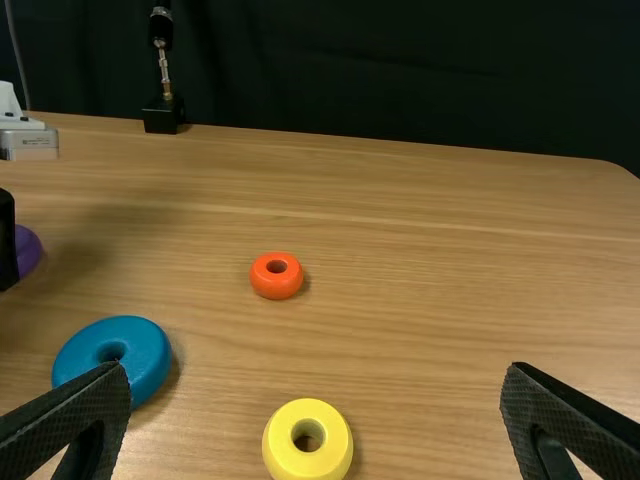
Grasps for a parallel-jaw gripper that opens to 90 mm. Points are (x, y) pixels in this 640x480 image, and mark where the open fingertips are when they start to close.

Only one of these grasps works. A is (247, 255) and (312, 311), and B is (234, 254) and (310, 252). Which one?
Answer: A

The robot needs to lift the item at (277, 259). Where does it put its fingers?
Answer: [[237, 281], [314, 283]]

